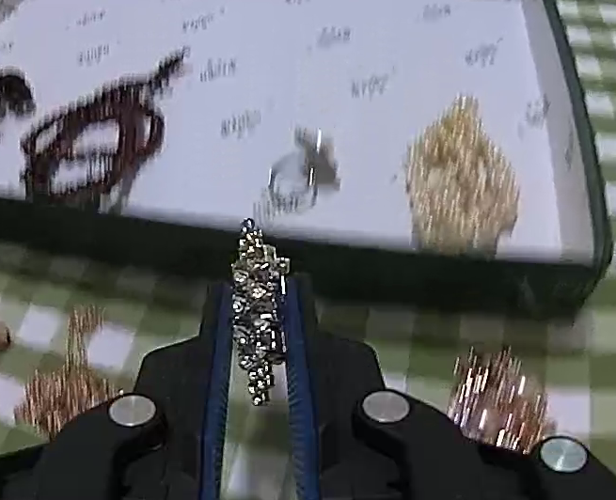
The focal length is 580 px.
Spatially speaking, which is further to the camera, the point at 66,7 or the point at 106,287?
the point at 66,7

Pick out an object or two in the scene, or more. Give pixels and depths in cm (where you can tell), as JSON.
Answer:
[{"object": "gold pearl brooch", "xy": [499, 398], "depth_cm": 15.1}, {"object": "red-brown bead strand", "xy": [96, 136]}, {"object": "tray", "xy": [368, 262], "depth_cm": 16.5}, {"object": "ring", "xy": [303, 170]}, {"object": "silver rhinestone brooch", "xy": [259, 323], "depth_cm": 12.5}]

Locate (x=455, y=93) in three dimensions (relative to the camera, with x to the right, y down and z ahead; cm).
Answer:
(6.5, -6.6, 23.8)

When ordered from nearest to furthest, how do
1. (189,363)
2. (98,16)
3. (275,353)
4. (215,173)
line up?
1. (189,363)
2. (275,353)
3. (215,173)
4. (98,16)

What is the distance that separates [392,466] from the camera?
7.6 centimetres

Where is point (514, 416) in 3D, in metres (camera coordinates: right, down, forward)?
(0.056, 0.047, 0.146)

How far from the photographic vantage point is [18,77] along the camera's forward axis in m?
0.253

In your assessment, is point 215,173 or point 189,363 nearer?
point 189,363

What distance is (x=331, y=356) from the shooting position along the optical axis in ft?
0.313

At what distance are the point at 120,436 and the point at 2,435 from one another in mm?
115

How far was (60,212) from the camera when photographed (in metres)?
0.178

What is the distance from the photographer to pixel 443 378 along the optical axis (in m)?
0.165

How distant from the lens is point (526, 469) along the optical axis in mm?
72

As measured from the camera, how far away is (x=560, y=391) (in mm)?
158

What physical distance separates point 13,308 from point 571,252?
0.192 m

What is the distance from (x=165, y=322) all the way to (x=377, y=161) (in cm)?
9.9

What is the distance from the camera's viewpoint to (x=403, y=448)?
0.075m
